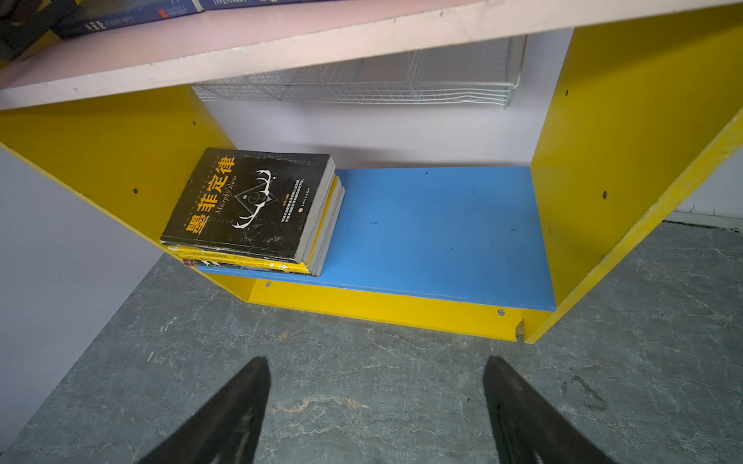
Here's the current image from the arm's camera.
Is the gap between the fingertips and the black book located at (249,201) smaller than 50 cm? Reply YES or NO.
YES
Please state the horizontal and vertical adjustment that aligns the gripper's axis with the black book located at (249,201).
16.6 cm left, then 4.5 cm down
